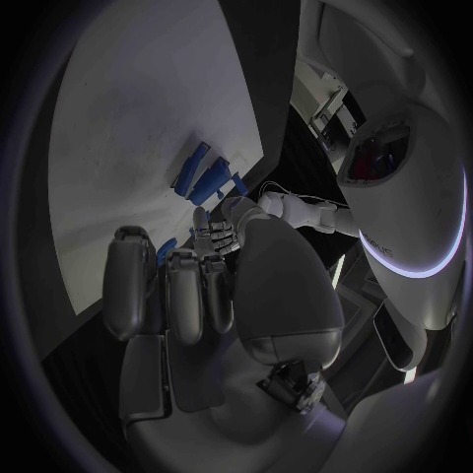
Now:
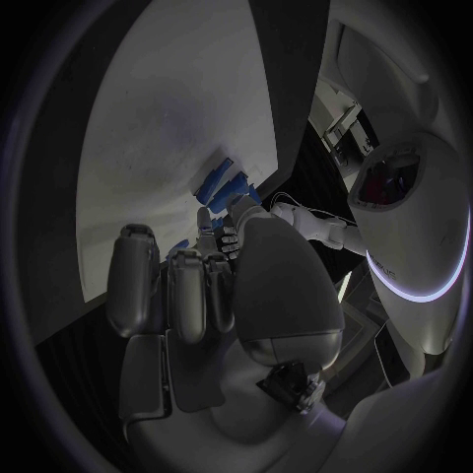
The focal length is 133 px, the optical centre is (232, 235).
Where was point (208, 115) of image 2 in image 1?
[175, 98]
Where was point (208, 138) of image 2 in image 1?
[179, 123]
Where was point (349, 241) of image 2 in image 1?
[341, 224]
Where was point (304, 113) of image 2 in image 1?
[285, 95]
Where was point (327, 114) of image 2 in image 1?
[313, 100]
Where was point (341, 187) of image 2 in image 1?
[330, 173]
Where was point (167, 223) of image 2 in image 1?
[148, 221]
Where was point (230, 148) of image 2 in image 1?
[205, 133]
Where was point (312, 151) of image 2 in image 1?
[299, 138]
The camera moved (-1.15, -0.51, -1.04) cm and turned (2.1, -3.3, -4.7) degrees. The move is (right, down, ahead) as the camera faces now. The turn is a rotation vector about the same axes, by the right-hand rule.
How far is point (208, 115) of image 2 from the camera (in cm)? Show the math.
In image 1: (175, 98)
Lens distortion: too large to triangulate
Estimated depth ≈ 8.7 cm
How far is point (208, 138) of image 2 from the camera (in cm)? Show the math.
In image 1: (179, 123)
Lens distortion: too large to triangulate
Estimated depth ≈ 10.8 cm
